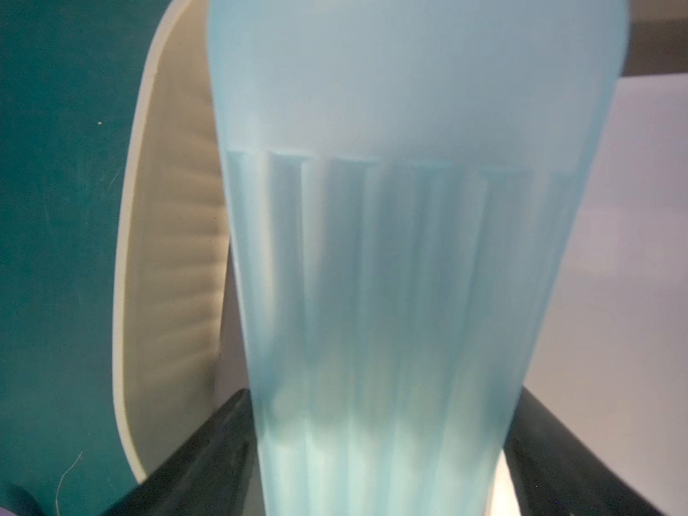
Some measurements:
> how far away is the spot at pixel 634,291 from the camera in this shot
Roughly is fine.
Somewhere near 11cm.
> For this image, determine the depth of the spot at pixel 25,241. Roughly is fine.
I'd estimate 31cm.
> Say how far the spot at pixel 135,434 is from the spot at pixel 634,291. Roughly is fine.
Looks like 24cm.
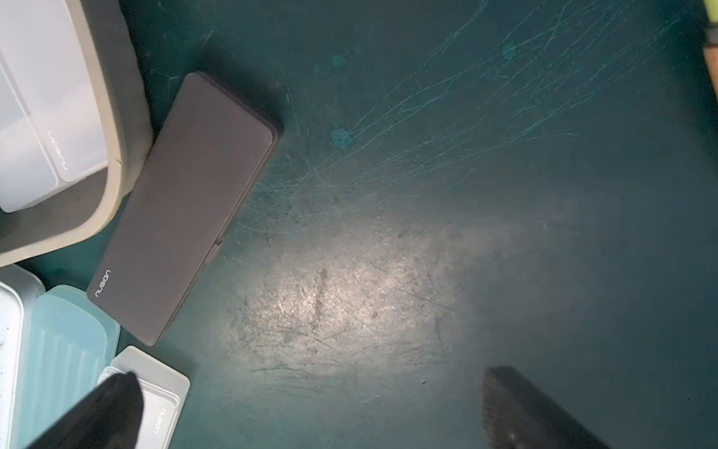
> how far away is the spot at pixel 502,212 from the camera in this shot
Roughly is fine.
Somewhere near 25cm.
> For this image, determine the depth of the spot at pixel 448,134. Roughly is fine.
I'd estimate 24cm.
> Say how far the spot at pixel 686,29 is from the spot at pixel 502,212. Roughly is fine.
Looks like 12cm.
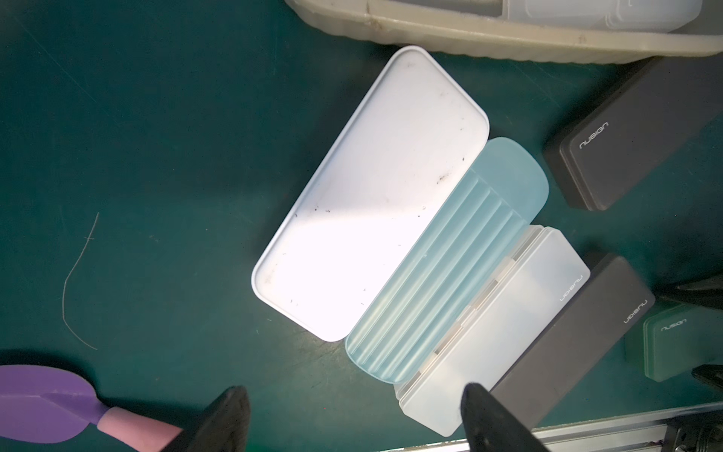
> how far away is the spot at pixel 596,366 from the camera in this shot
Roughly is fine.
Somewhere near 29cm.
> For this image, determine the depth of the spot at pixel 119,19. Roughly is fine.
I'd estimate 16cm.
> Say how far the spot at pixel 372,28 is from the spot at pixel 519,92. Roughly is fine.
Looks like 14cm.
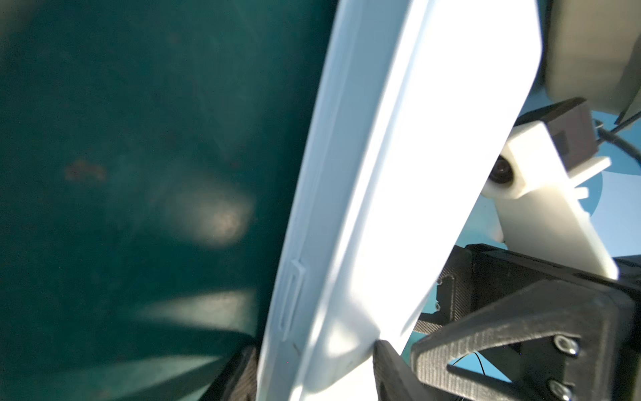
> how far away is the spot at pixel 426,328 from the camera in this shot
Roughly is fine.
Somewhere near 16cm.
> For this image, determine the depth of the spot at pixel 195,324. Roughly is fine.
I'd estimate 7cm.
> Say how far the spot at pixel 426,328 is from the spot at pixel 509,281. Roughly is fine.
Looks like 6cm.
